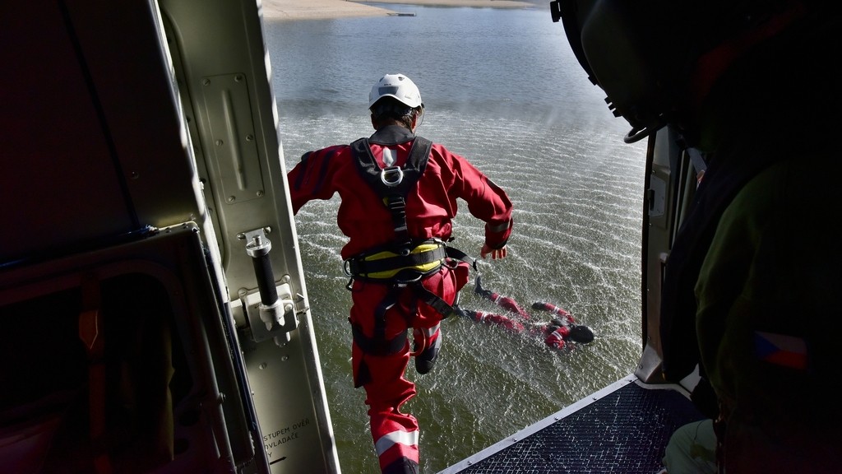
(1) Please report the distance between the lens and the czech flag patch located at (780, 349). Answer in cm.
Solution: approx. 88.3 centimeters
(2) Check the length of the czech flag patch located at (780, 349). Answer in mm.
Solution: approx. 81 millimeters
